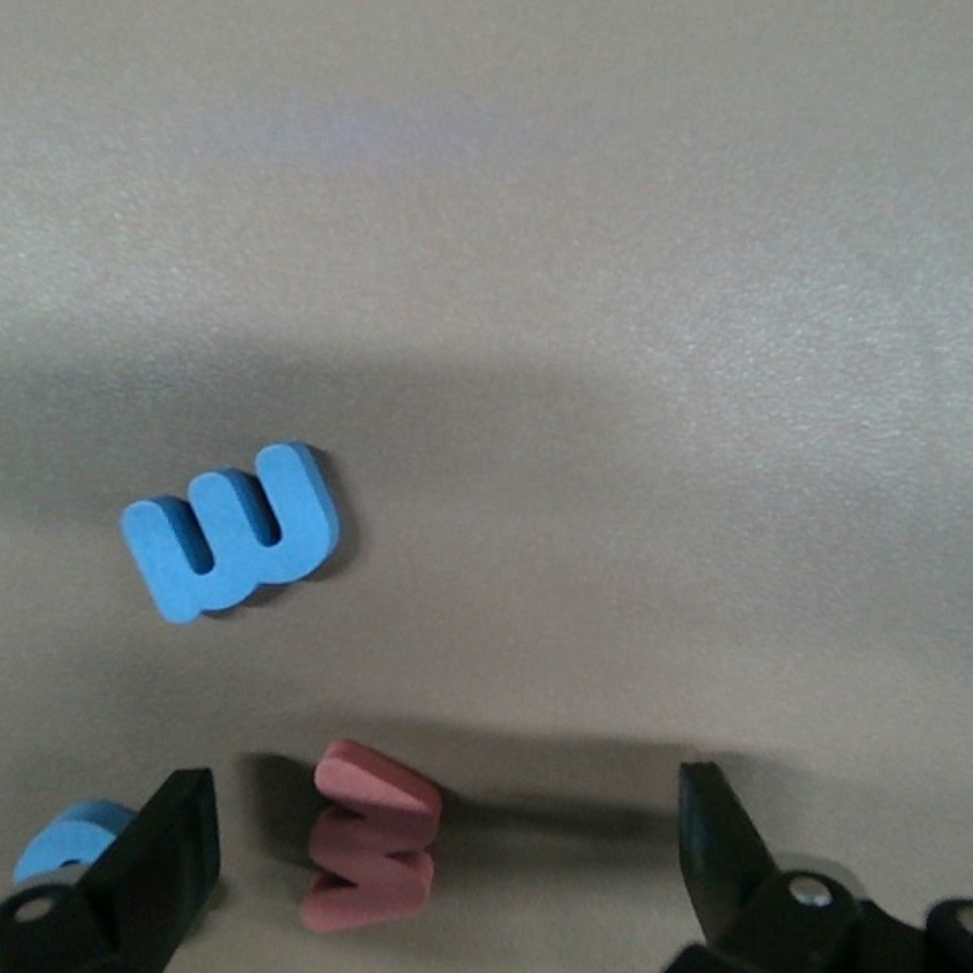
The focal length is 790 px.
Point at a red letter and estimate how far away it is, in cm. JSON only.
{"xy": [371, 836], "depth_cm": 14.8}
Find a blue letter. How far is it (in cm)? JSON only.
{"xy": [236, 532], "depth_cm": 14.1}
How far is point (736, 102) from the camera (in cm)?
13.6
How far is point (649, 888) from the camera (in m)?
0.154
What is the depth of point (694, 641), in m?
0.148
